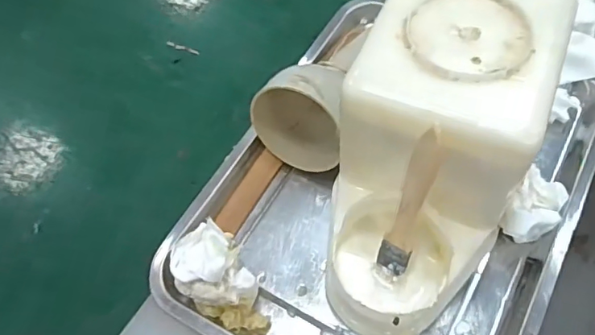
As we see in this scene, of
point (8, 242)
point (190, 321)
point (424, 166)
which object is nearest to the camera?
point (424, 166)

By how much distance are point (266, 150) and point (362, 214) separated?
0.121m

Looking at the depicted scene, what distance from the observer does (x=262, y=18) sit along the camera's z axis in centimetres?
64.5

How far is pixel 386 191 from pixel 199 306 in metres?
0.172

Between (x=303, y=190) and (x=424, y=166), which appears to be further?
(x=303, y=190)

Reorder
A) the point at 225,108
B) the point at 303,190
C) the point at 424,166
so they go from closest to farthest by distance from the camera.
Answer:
1. the point at 424,166
2. the point at 303,190
3. the point at 225,108

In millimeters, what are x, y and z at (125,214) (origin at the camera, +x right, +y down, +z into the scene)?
(-176, 48, 521)

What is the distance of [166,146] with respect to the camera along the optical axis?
55.6cm

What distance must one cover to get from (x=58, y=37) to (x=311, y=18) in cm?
32.4

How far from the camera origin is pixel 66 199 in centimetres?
53.1

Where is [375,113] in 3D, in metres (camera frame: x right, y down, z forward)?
(0.050, -0.034, 0.319)

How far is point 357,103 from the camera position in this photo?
0.325 metres

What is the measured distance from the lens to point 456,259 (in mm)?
366

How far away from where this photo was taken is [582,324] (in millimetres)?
1060

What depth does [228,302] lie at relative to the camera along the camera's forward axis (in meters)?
0.385

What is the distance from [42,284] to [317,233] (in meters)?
0.276

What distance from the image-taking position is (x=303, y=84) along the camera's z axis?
15.93 inches

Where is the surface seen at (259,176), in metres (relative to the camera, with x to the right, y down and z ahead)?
(-0.035, 0.009, 0.467)

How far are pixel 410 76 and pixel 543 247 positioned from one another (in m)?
0.203

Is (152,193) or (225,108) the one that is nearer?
(152,193)

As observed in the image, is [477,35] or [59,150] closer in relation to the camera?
[477,35]

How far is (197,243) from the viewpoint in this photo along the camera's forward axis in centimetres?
38.6

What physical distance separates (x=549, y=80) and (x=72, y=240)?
0.453 meters
